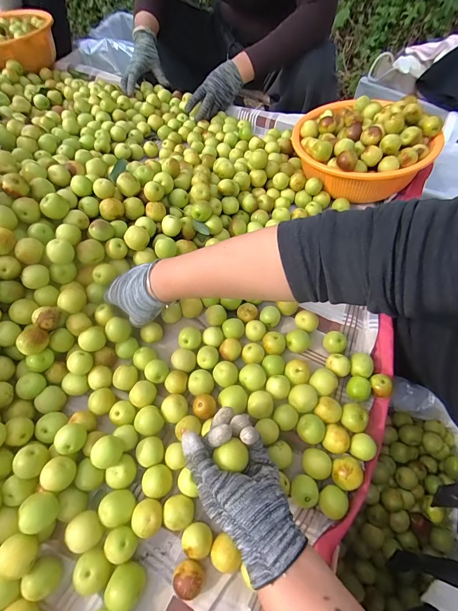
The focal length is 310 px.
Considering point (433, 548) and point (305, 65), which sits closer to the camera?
point (433, 548)

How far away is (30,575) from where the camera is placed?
1.008 ft

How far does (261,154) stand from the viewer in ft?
1.882

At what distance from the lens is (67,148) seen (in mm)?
588

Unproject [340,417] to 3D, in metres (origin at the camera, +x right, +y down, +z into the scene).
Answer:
(0.138, 0.136, 0.385)

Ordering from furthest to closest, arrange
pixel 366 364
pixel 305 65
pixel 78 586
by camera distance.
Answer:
pixel 305 65, pixel 366 364, pixel 78 586

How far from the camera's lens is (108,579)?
0.311 meters

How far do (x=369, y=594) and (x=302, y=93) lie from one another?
1076 mm

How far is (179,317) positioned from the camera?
0.466 m

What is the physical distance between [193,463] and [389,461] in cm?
41.0

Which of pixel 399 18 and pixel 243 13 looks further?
pixel 399 18

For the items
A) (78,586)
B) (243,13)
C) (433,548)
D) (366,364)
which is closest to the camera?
(78,586)

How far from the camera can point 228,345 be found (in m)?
0.429

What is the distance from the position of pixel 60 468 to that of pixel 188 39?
46.00 inches

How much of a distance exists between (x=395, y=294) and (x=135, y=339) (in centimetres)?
33.6

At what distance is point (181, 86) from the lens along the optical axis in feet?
3.467

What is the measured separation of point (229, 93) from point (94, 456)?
79.6cm

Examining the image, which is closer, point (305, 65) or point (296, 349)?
point (296, 349)

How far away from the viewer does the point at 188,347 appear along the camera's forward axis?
432 mm

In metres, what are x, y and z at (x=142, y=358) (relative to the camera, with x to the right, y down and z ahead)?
(-0.114, 0.068, 0.418)

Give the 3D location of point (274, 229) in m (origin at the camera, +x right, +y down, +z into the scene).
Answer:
(0.044, -0.073, 0.290)

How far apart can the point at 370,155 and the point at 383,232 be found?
15.18 inches

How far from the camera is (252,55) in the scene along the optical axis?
2.417ft
